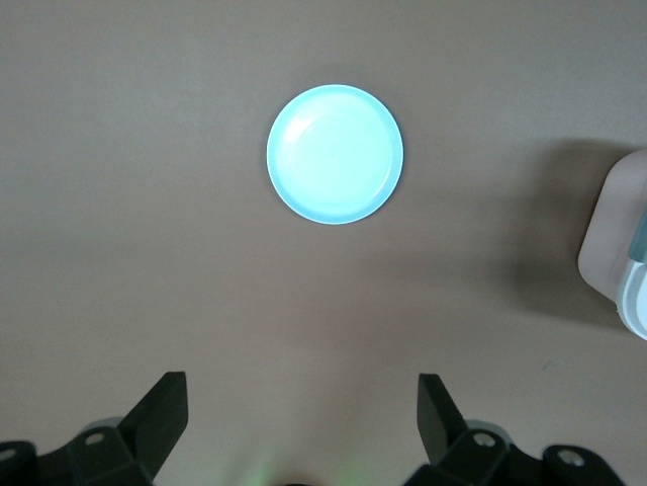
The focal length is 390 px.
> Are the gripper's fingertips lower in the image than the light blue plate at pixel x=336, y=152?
yes
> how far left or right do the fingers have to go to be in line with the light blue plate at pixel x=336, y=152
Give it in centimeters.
2.3 centimetres to the right
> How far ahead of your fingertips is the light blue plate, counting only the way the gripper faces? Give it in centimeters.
39.0 centimetres
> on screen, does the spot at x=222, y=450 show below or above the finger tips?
below
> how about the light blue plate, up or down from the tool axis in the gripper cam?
up
